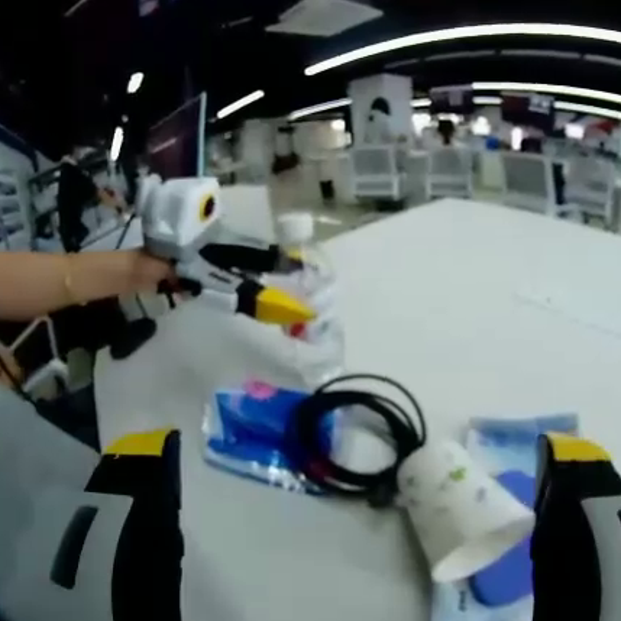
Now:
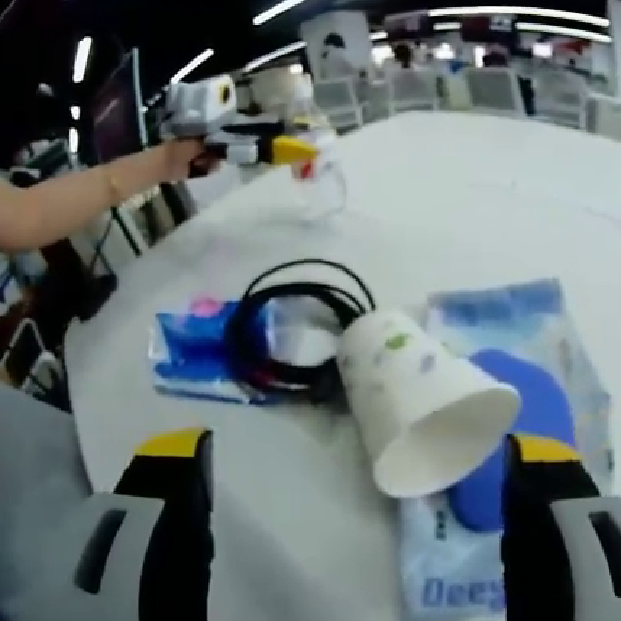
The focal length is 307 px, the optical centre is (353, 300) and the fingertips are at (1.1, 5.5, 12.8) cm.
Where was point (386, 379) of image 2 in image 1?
[449, 504]
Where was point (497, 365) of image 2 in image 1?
[519, 483]
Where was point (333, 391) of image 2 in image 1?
[387, 497]
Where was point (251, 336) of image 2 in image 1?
[316, 439]
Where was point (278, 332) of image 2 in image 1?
[337, 436]
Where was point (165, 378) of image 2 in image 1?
[217, 453]
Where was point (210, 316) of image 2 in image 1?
[262, 400]
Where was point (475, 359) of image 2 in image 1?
[503, 477]
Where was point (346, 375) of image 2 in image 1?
[409, 492]
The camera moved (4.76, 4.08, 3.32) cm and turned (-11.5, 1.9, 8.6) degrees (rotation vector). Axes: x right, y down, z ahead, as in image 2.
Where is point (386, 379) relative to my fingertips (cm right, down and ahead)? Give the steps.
Match in image 1: (449, 504)
Lens distortion: too large to triangulate
Depth by eye: about 11.9 cm
Right of the camera = (x - centre x) * depth / focal length = (386 - 353) * 11.9 / 307 = 1.3 cm
Down from the camera = (y - centre y) * depth / focal length = (379 - 300) * 11.9 / 307 = 3.1 cm
Offset = (right, down, depth) - fingertips = (1.3, 3.1, 11.9) - (1.1, 5.5, 12.8) = (0.2, -2.4, -0.9) cm
Between the fingers? no
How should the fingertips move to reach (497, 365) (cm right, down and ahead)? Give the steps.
Match in image 1: (519, 483)
Lens distortion: too large to triangulate
Depth by eye: about 17.1 cm
Right of the camera: about 8.8 cm
Down from the camera: about 4.0 cm
Offset = (right, down, depth) - fingertips = (8.8, 4.0, 17.1) - (1.1, 5.5, 12.8) = (7.7, -1.5, 4.3) cm
Between the fingers? no
